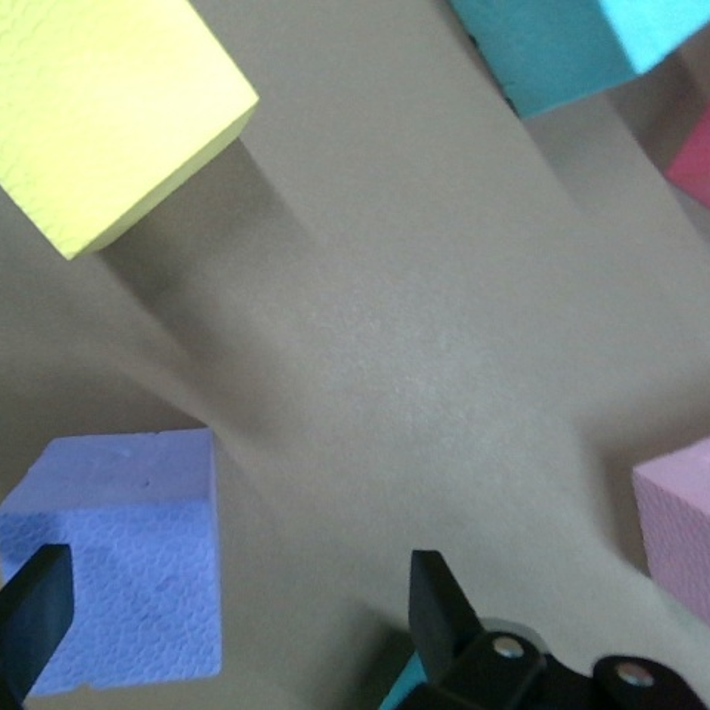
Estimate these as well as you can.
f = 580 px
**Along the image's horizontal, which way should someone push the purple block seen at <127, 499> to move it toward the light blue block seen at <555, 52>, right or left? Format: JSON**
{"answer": "right"}

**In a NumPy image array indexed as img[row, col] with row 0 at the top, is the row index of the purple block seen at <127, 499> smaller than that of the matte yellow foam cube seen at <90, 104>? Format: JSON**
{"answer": "no"}

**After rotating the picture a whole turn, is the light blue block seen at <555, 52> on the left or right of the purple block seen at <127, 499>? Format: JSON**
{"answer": "right"}

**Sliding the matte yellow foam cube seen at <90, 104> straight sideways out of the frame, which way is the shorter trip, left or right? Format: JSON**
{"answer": "left"}

